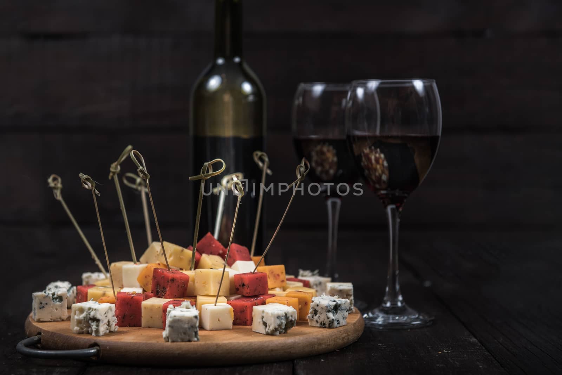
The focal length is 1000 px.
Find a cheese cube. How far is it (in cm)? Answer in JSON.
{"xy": [93, 318], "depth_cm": 76.5}
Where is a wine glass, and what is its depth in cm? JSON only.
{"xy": [393, 163], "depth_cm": 88.6}
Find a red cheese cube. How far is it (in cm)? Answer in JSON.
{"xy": [169, 283], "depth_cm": 81.1}
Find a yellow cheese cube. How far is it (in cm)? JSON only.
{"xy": [211, 282], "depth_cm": 81.9}
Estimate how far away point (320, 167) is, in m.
1.005
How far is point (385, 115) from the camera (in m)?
0.879
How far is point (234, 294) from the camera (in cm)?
84.5
